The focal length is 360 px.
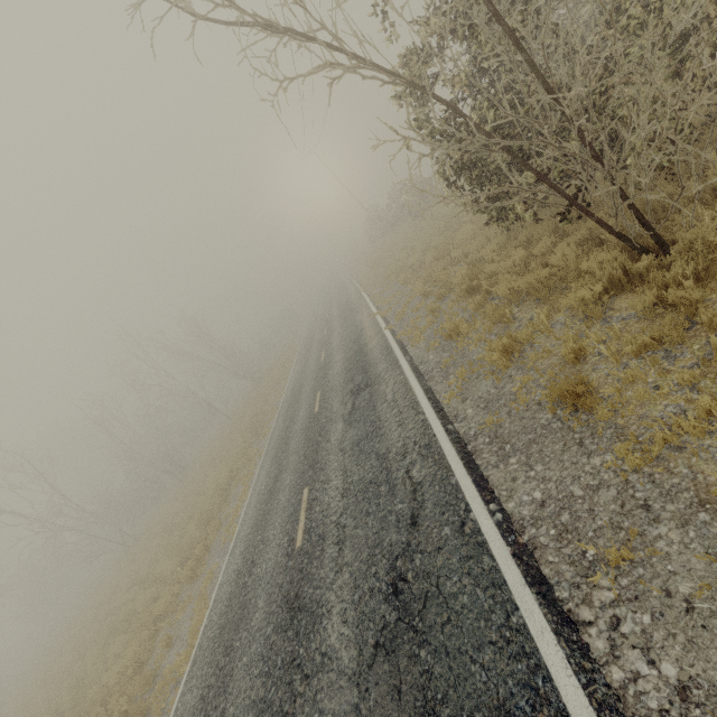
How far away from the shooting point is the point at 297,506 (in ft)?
27.5

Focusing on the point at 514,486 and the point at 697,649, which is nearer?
the point at 697,649

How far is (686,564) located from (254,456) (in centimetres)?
1571

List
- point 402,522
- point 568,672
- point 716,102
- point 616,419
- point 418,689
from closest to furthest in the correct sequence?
point 568,672 < point 418,689 < point 616,419 < point 402,522 < point 716,102

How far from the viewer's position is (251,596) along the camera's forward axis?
23.6 feet

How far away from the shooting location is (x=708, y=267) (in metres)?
4.48

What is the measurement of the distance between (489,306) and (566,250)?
1.80 m

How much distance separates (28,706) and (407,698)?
2343 cm

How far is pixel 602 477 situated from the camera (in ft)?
12.2

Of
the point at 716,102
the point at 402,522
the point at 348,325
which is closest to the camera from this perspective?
the point at 402,522

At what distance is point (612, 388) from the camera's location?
4.26 metres

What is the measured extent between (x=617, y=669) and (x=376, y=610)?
8.69ft

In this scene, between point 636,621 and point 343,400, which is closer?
point 636,621

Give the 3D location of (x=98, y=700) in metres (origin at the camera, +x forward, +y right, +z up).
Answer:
(10.08, -7.32, -9.62)

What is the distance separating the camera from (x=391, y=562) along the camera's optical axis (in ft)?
16.0

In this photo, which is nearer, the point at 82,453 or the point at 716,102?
the point at 716,102

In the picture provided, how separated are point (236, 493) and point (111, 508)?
18.1 m

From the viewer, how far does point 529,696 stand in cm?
283

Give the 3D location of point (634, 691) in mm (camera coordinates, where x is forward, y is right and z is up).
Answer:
(2518, 1939, -2341)

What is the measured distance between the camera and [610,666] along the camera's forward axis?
270 cm

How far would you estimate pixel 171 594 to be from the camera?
11680 millimetres
